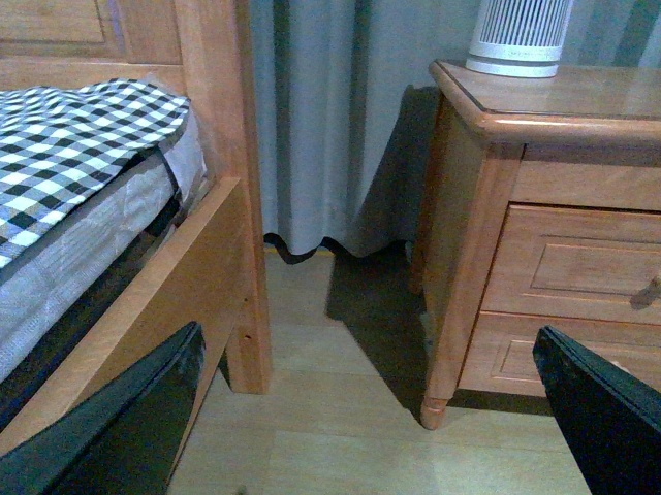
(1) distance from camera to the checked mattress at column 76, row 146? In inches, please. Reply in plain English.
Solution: Somewhere near 11.7 inches.
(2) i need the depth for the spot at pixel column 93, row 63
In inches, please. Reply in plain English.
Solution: It's about 17.3 inches away.
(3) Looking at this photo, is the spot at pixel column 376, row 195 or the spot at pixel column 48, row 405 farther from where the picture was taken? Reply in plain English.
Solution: The spot at pixel column 376, row 195 is more distant.
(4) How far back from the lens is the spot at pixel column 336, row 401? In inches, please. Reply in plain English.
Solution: 27.0 inches.
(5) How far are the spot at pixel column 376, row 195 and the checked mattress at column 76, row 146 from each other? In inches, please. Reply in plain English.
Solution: Straight line: 27.9 inches.
